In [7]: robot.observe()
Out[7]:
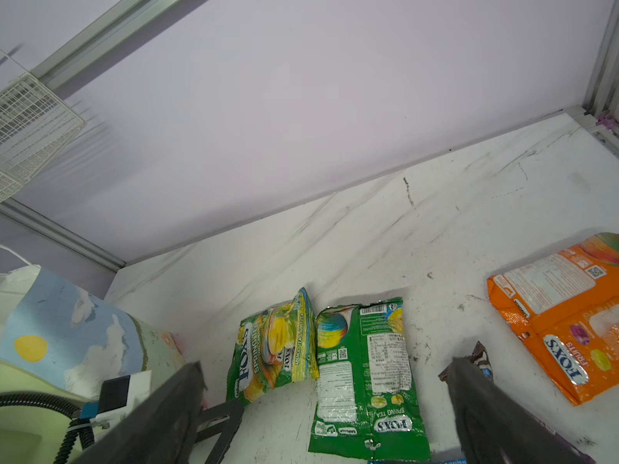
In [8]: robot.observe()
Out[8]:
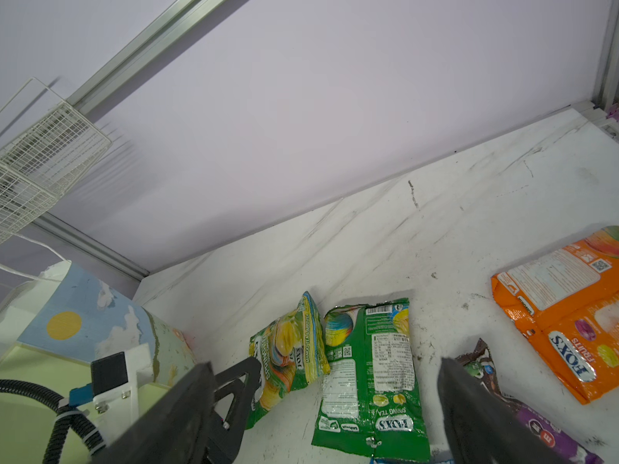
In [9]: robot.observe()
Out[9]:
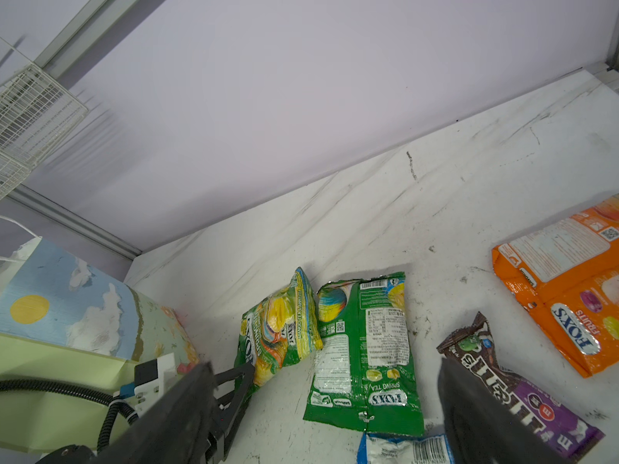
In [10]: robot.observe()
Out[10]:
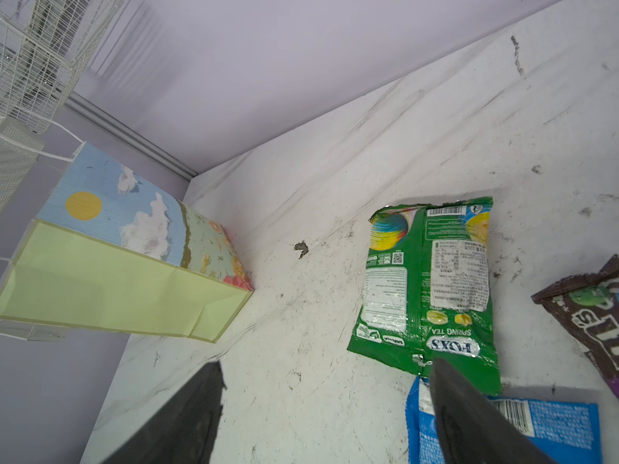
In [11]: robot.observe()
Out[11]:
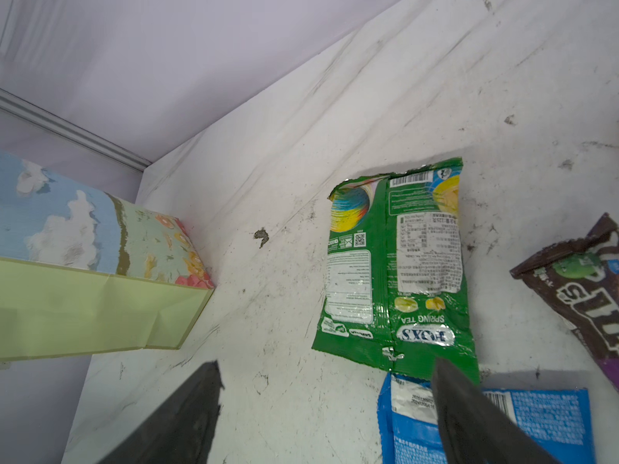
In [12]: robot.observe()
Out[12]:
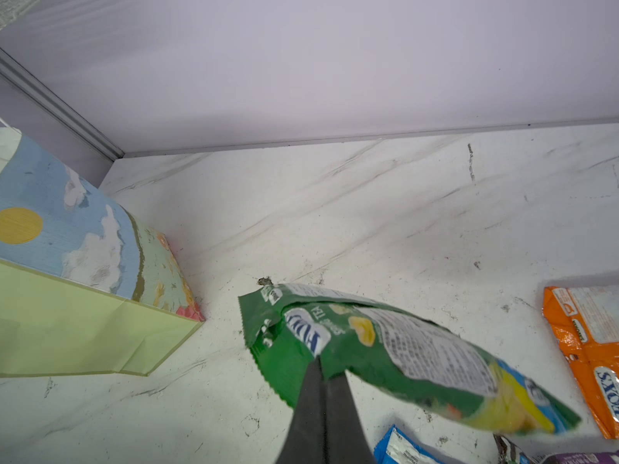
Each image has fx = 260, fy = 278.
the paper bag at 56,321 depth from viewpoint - 0.283 m
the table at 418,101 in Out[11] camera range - 0.275 m
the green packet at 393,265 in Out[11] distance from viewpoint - 0.210 m
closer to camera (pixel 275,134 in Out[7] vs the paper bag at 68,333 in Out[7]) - the paper bag at 68,333 in Out[7]
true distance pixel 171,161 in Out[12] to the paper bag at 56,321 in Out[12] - 0.431 m
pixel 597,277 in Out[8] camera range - 0.244 m
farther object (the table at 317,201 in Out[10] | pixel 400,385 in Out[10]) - the table at 317,201 in Out[10]
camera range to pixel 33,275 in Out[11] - 0.278 m
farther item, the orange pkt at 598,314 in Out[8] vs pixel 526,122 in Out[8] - pixel 526,122 in Out[8]
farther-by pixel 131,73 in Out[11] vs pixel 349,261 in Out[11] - 0.279 m
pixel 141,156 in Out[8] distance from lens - 0.560 m
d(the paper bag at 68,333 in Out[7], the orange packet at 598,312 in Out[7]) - 0.534 m
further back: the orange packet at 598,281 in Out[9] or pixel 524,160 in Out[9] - pixel 524,160 in Out[9]
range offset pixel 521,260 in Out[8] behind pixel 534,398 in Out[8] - 0.071 m
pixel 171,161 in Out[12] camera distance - 0.633 m
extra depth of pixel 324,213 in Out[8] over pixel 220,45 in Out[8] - 0.174 m
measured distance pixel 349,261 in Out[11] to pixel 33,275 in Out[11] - 0.316 m
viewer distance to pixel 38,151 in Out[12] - 0.266 m
